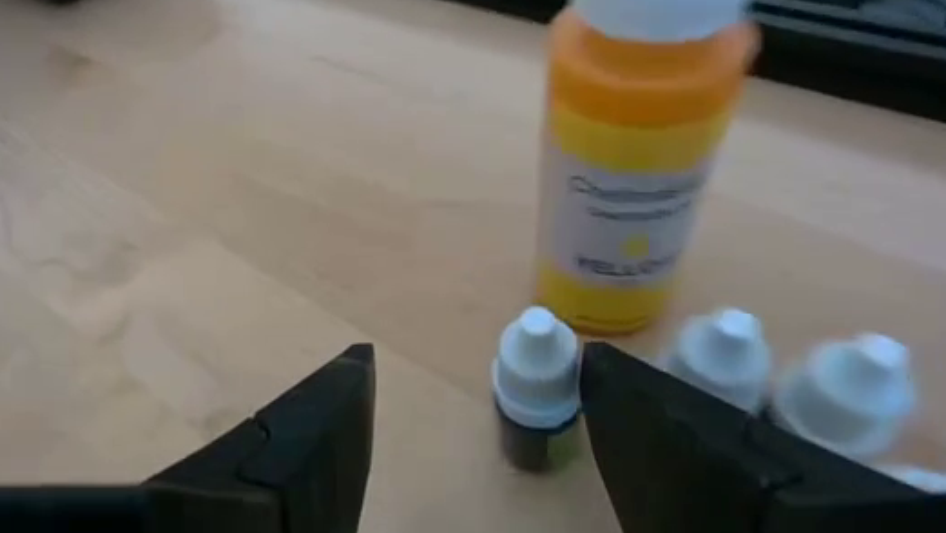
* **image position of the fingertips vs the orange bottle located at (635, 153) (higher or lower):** lower
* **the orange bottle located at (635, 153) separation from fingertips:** 4.8cm
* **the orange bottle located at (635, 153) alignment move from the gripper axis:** right by 2.8cm / up by 3.8cm
